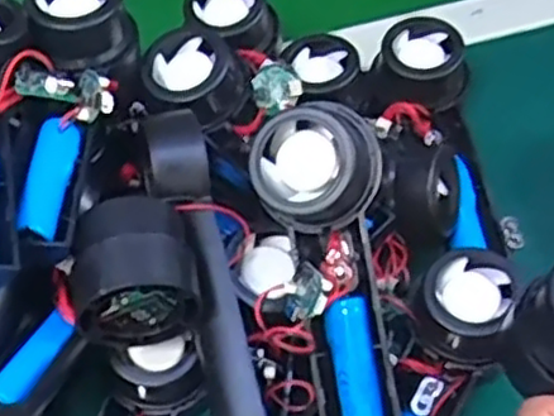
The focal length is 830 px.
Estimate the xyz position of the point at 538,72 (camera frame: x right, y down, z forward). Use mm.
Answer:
(165, -86, 537)

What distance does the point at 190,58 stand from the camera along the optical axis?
0.44m

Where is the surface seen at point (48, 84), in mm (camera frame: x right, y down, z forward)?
(-104, -56, 376)

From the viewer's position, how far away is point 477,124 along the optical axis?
1.672 feet

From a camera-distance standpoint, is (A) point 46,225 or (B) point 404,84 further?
(B) point 404,84

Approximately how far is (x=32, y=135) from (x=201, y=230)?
0.09 m

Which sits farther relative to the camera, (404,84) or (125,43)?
(404,84)

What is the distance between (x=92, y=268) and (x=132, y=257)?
17 millimetres

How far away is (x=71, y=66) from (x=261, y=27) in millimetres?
126

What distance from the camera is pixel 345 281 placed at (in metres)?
0.39

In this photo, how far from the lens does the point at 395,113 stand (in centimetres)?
48.8

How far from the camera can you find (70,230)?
0.35 meters

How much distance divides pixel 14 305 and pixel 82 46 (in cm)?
13.3

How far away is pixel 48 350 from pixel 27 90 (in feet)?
0.38

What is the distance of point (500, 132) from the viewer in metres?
0.52

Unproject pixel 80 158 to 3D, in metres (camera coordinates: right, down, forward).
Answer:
(-0.091, -0.023, 0.381)

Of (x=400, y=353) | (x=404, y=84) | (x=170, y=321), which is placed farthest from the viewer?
(x=404, y=84)

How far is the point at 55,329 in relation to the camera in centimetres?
35.9

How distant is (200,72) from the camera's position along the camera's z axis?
0.43 m

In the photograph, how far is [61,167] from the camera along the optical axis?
0.38m

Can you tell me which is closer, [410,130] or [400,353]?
[400,353]

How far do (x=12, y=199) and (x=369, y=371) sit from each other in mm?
172

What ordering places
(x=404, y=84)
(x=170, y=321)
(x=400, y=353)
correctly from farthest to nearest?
(x=404, y=84)
(x=400, y=353)
(x=170, y=321)
